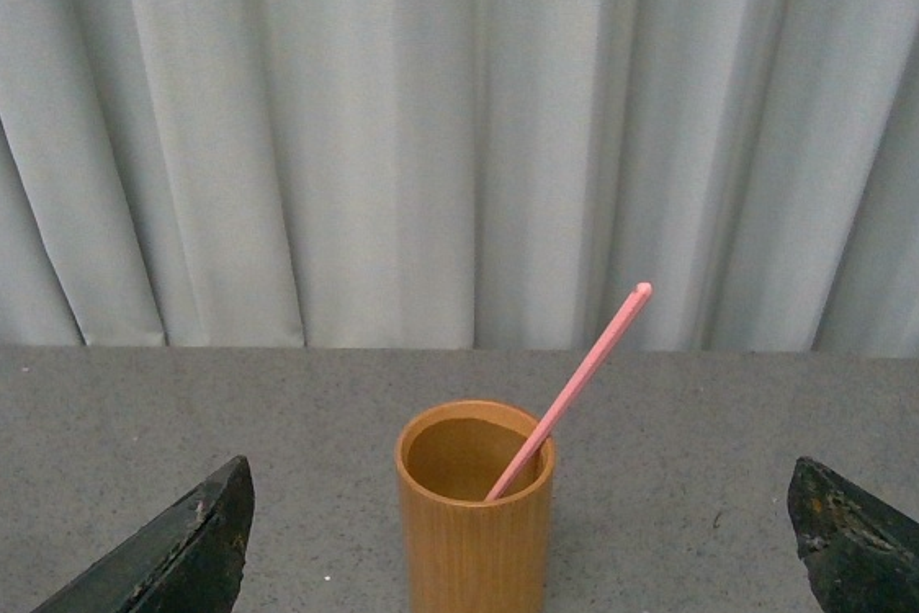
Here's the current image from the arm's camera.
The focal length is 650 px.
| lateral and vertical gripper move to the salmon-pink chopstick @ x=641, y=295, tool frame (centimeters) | 8 to the right and 7 down |
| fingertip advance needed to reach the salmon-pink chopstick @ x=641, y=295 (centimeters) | 19 |
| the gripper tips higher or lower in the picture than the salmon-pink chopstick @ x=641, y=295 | lower |
